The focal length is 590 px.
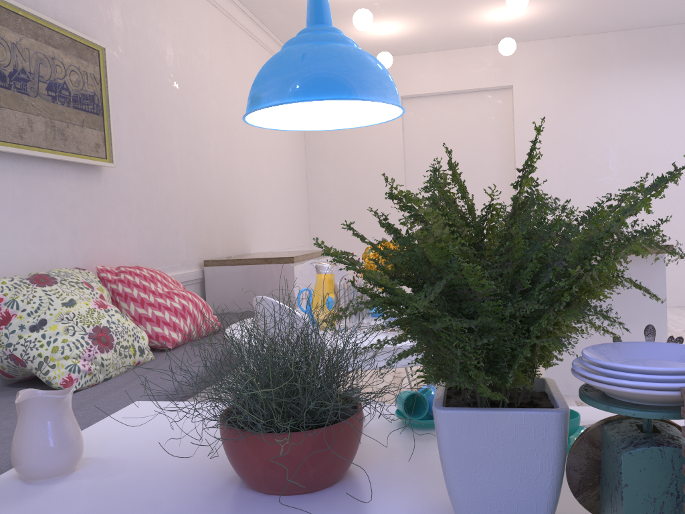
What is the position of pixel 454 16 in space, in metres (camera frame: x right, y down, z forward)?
(1.05, -2.24, 5.54)

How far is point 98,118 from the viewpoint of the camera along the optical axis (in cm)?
298

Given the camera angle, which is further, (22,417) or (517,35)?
(517,35)

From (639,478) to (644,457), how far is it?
0.02 m

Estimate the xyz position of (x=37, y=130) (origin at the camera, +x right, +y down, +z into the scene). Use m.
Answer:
(-1.31, -0.54, 2.55)

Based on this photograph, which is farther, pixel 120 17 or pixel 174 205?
pixel 174 205

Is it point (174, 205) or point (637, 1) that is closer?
point (174, 205)

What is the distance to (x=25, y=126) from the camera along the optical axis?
8.15 feet

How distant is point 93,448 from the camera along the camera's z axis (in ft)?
3.80

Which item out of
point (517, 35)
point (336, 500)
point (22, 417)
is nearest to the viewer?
point (336, 500)

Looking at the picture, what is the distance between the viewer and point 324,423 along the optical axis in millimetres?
891

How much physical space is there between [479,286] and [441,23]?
555cm

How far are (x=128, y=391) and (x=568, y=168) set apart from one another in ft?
18.3

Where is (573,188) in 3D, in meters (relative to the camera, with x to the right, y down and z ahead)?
(2.50, -0.74, 6.42)

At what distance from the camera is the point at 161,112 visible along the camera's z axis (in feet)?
12.2

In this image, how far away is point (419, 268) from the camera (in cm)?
72

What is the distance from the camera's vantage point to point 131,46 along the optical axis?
3421 mm

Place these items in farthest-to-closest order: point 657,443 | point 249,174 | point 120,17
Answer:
point 249,174 → point 120,17 → point 657,443

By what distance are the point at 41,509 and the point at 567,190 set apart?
6.34 m

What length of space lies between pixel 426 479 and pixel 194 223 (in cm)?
343

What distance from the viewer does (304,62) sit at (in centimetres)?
184

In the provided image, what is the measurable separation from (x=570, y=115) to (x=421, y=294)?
635cm

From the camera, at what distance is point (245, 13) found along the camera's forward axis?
5104mm
